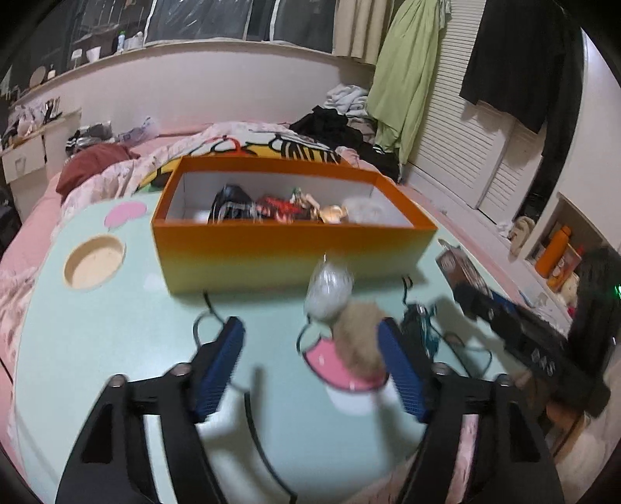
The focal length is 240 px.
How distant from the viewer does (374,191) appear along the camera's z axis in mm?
293

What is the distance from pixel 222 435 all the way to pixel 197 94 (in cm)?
149.4

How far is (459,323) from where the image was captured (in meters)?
0.227

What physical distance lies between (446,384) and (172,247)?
0.164 metres

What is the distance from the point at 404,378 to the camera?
79 millimetres

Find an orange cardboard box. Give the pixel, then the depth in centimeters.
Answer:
(291, 248), 16.8 centimeters

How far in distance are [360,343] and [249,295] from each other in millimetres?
94

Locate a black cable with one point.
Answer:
(196, 333)

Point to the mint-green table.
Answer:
[116, 349]

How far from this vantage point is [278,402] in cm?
13.2

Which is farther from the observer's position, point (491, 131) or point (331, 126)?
point (331, 126)

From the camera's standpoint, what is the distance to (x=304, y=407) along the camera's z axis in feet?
0.435

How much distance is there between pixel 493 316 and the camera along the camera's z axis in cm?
15.2

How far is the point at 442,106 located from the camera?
33.03 inches

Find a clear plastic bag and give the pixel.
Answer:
(330,291)

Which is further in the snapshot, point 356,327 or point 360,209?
point 360,209

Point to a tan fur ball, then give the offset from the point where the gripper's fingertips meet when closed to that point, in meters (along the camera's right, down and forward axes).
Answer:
(358, 341), offset (0.034, 0.017, 0.021)

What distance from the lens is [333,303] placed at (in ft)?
0.556

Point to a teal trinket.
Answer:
[420,321]

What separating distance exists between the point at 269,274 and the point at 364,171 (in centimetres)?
18.1

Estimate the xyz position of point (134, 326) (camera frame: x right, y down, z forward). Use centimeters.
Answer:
(-12.8, 4.6, 13.9)

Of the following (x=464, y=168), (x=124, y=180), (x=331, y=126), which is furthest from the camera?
(x=331, y=126)

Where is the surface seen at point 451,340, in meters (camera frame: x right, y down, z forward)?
(0.147, 0.078, 0.207)
